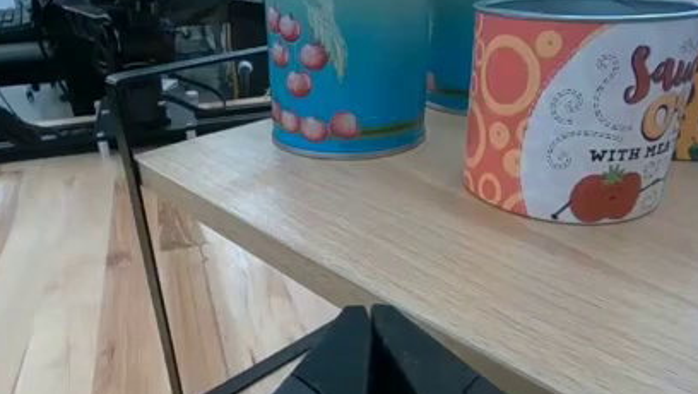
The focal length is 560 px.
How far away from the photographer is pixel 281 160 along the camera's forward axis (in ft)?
0.721

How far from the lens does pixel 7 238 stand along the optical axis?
46.9 centimetres

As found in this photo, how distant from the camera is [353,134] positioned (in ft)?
0.701

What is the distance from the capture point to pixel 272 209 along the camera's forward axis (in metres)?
0.181

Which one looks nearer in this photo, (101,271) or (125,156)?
(125,156)

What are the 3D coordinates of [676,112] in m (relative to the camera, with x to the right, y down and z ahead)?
(0.090, -0.023, 0.161)

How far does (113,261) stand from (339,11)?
0.320 meters

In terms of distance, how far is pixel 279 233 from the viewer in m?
0.167

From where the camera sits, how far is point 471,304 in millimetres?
131

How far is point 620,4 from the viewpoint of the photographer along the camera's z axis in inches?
7.35

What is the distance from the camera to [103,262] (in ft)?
1.409

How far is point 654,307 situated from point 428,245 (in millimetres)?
57

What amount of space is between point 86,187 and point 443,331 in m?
0.536

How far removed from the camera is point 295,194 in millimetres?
190

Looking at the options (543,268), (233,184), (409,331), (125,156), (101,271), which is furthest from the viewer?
(101,271)

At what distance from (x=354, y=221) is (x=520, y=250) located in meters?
0.049

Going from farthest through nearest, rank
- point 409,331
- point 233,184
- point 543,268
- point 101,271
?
point 101,271 > point 233,184 > point 543,268 > point 409,331

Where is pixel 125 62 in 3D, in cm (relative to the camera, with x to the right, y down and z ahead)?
(-26.5, -15.8, 65.9)

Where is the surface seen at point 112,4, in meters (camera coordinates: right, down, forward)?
(-0.262, -0.212, 0.616)

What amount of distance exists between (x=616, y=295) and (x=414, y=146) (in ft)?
0.363

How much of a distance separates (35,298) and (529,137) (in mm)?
368

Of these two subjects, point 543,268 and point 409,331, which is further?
point 543,268

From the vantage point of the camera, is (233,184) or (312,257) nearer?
(312,257)
